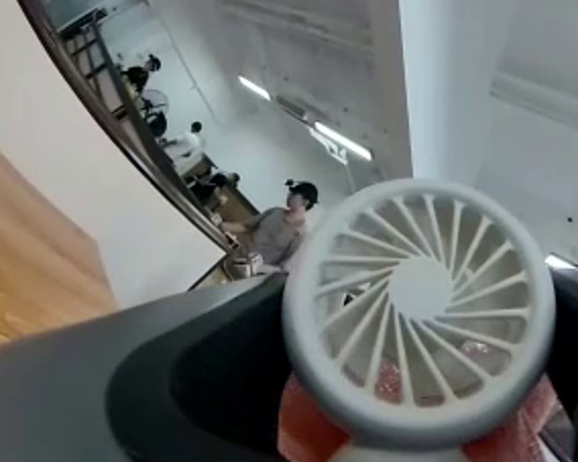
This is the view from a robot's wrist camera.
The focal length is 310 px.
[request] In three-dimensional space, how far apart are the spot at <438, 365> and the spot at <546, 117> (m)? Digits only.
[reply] 3.08
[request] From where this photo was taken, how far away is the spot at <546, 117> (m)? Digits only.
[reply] 1.98
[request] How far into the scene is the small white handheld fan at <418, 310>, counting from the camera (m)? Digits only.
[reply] 0.09
